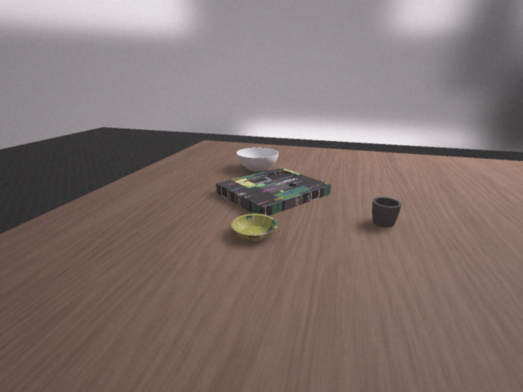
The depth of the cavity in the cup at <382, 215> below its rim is 3 centimeters.
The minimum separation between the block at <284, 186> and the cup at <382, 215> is 12 centimeters.
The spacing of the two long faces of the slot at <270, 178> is 5 centimeters.
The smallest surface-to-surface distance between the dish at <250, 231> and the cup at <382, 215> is 17 centimeters.
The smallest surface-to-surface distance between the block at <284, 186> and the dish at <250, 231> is 2 centimeters.
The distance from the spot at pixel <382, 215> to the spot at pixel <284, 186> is 21 centimeters.
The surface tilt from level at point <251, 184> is 5°.
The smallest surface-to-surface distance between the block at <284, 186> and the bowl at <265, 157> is 3 centimeters.
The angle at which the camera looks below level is 22°.
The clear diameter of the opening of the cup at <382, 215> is 4 centimeters.
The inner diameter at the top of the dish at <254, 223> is 7 centimeters.
